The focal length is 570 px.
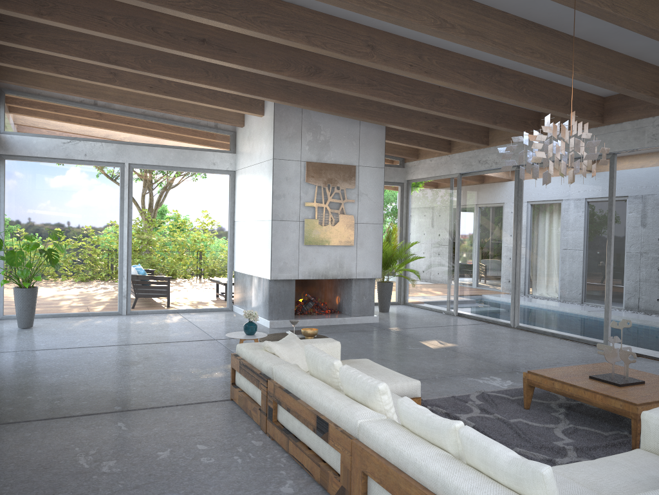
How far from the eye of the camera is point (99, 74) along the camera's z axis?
8.32m

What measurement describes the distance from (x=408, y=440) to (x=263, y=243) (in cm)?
685

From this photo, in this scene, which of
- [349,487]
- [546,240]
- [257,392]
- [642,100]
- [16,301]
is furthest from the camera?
[546,240]

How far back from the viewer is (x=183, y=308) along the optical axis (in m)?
10.6

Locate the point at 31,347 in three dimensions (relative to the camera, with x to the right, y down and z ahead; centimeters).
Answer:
(-374, 126, 717)

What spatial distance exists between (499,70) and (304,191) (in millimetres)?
3554

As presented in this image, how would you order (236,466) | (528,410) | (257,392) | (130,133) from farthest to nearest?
(130,133) → (528,410) → (257,392) → (236,466)

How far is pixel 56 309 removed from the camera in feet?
31.8

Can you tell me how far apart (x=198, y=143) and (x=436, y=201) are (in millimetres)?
4819

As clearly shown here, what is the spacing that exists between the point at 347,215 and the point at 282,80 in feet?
8.04

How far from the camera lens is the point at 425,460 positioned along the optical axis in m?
2.54

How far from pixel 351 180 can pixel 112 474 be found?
677 centimetres

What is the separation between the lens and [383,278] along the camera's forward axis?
11.3 metres

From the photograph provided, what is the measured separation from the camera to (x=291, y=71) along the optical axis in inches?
283

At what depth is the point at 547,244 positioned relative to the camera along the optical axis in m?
9.06

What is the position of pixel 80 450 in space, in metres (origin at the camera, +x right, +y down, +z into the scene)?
(-1.70, 1.38, 3.89)

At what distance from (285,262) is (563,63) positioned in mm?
4966

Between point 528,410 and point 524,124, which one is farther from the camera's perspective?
point 524,124

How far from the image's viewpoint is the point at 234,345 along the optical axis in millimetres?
7601

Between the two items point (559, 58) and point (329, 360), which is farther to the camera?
point (559, 58)

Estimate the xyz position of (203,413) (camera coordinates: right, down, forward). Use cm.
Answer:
(-105, 138, 475)

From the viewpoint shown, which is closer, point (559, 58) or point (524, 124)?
point (559, 58)

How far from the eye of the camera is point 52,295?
9658mm
